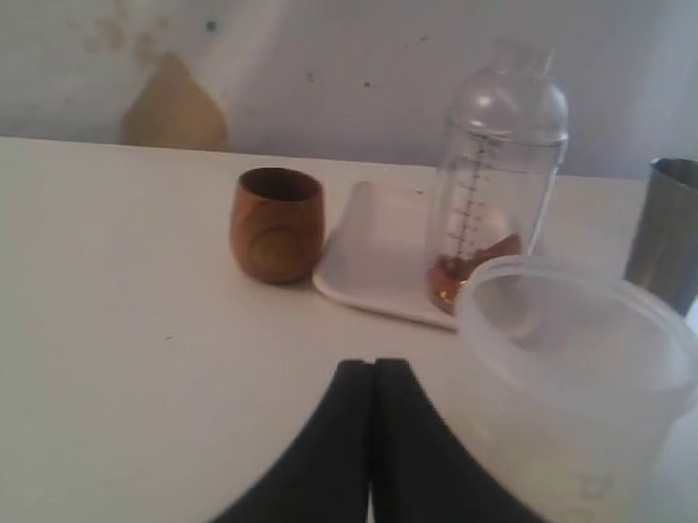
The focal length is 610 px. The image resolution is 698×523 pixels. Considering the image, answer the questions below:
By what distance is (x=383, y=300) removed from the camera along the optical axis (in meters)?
0.422

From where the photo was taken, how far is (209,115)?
611 mm

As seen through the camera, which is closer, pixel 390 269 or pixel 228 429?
pixel 228 429

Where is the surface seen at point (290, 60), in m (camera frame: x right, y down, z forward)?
(-0.057, -0.196, 0.596)

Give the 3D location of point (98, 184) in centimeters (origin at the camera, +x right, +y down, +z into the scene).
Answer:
(-20.8, -6.4, 51.7)

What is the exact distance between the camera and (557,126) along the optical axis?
348 millimetres

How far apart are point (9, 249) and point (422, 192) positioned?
1.165 ft

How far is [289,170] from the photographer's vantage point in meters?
0.441

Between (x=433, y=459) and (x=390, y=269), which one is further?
(x=390, y=269)

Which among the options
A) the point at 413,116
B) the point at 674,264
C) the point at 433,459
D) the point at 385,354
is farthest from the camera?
the point at 413,116

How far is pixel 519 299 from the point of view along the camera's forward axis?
26.8cm

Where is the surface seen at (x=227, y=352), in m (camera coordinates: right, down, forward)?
(-0.069, 0.051, 0.353)

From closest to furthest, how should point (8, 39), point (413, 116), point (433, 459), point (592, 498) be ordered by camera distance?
point (433, 459) → point (592, 498) → point (8, 39) → point (413, 116)

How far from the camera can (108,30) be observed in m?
0.554

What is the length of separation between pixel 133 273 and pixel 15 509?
0.594ft

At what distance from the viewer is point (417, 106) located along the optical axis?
64.5 centimetres

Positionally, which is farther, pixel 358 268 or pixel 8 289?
pixel 358 268

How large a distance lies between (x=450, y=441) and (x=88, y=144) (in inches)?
22.95

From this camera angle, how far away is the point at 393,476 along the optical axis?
8.0 cm

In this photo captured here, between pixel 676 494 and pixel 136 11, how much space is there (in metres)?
0.543

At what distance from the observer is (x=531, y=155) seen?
1.157 ft

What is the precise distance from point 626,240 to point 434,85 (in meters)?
0.245

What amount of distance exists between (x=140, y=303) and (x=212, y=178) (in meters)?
0.208
